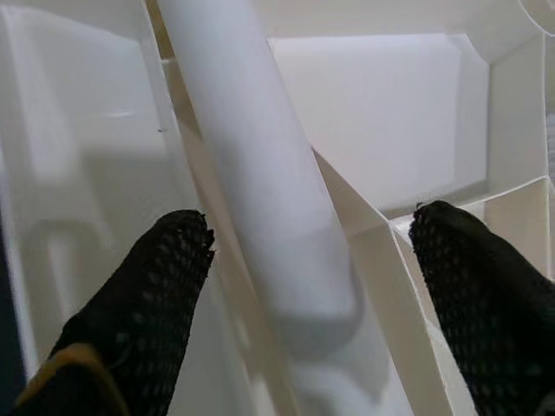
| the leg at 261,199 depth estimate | 10.4cm. |
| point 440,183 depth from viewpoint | 20.1cm. |
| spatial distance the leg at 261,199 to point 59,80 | 9.6cm. |
